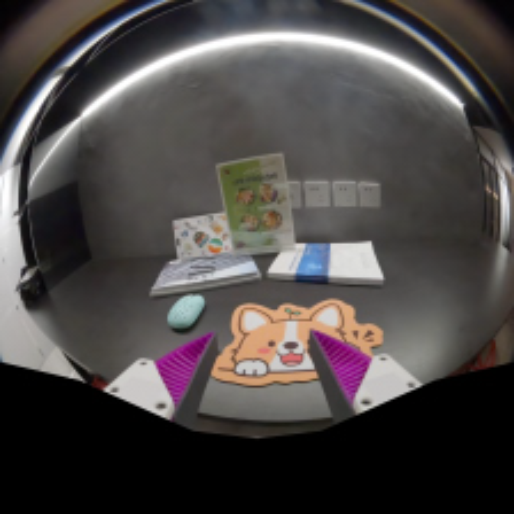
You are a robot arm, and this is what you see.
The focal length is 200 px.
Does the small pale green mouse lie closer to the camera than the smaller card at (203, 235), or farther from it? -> closer
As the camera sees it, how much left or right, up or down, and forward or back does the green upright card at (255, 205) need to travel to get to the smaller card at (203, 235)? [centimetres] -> left: 19.1; down: 8.3; forward: 8.9
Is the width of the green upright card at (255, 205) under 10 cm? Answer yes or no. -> no
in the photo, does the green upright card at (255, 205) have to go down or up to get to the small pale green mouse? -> down
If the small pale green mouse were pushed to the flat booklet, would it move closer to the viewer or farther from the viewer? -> farther
